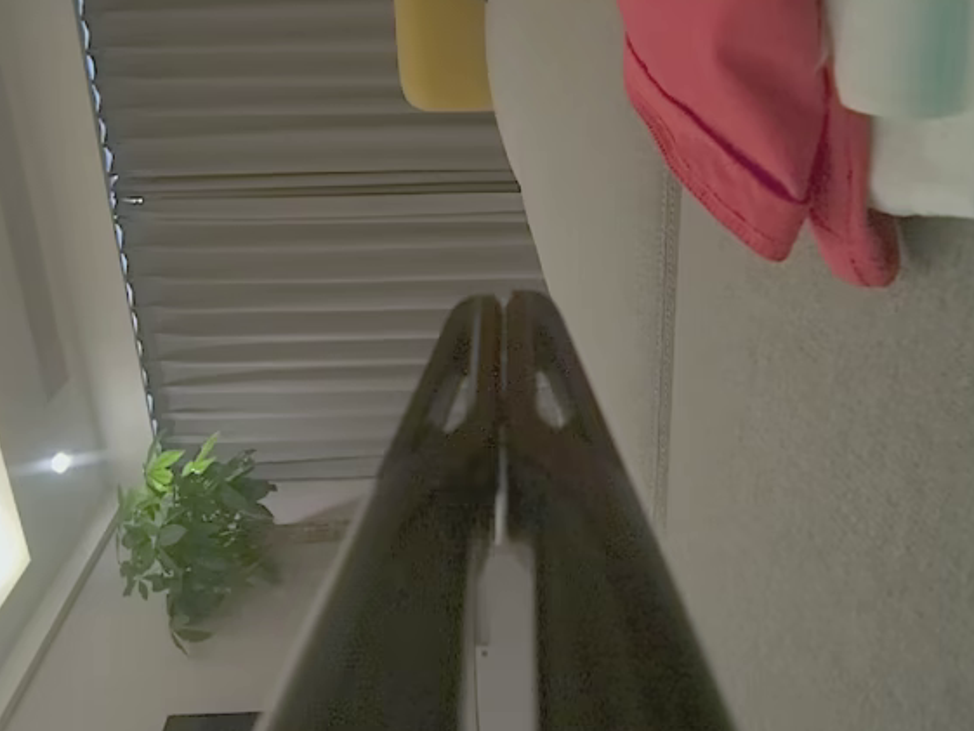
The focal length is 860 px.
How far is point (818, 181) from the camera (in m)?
0.201
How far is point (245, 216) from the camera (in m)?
4.060
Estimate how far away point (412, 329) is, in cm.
426.5
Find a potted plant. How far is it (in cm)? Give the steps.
Position in the image: (190, 516)
Edges: (127, 588), (255, 476)
Apparent size = √((255 − 127)² + (588 − 476)²) = 170 px
Actual size ≈ 73.2 cm
Depth = focal length × actual size ÷ apparent size = 860 × 73.2 ÷ 170 = 370.3 cm
